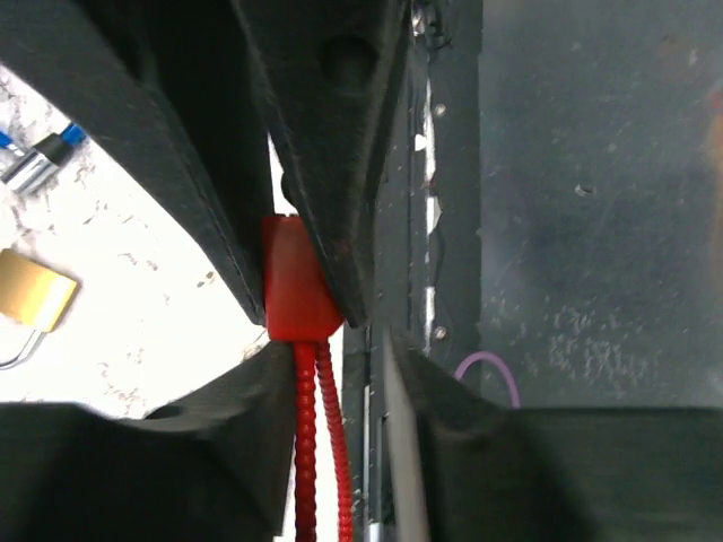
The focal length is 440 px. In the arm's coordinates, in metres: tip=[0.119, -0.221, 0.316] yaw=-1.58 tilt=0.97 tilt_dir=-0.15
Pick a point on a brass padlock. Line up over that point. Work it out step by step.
Brass padlock: pixel (36, 294)
Going straight down, the gripper lands at: (299, 318)
Error right in the image ≈ -0.228 m
Error up in the image ≈ 0.022 m
Image right, in the arm's axes = (cos(yaw), sin(yaw)) = (cos(-1.58), sin(-1.58)) = (-0.009, -1.000)
Image up, in the arm's axes = (-sin(yaw), cos(yaw)) = (1.000, -0.009)
Move = error right * image right + error up * image up = -0.228 * (-0.009, -1.000) + 0.022 * (1.000, -0.009) = (0.024, 0.228) m
Goal = tip + move = (0.119, -0.221) + (0.024, 0.228) = (0.143, 0.007) m
Distance to move = sqrt(0.024^2 + 0.228^2) = 0.229 m
Lined up before the move (within 0.02 m)? 0.229 >= 0.02, so no
